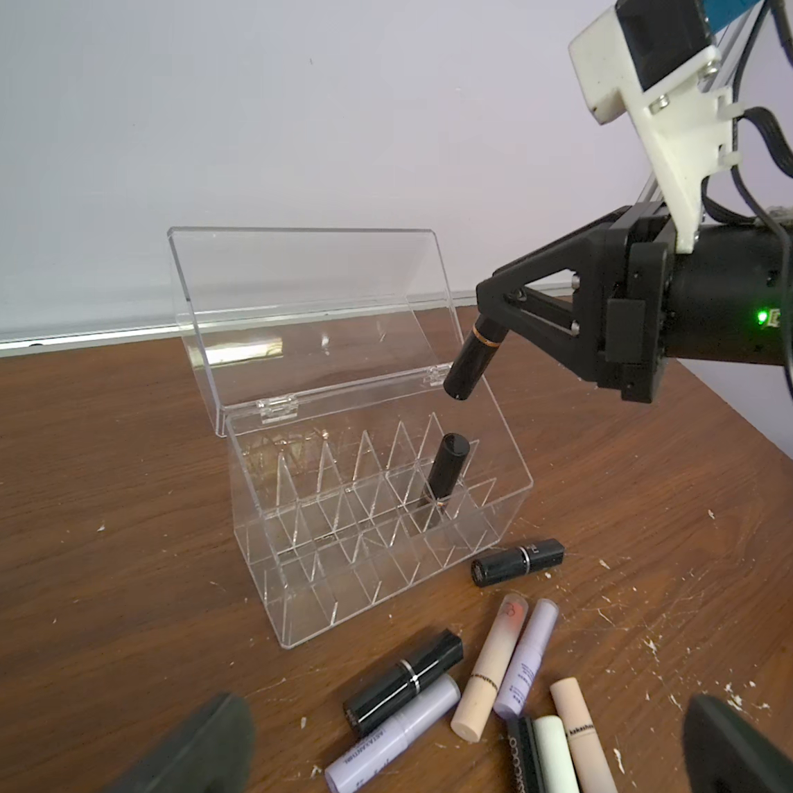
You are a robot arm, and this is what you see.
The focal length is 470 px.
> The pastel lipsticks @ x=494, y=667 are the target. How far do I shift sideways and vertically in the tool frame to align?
Right: 21 millimetres, down: 163 millimetres
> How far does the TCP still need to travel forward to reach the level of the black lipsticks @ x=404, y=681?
Around 121 millimetres
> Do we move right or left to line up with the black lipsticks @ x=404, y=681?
Left
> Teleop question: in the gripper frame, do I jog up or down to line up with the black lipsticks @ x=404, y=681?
Down
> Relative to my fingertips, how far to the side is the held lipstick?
Right: 5 millimetres
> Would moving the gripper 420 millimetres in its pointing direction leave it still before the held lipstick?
No
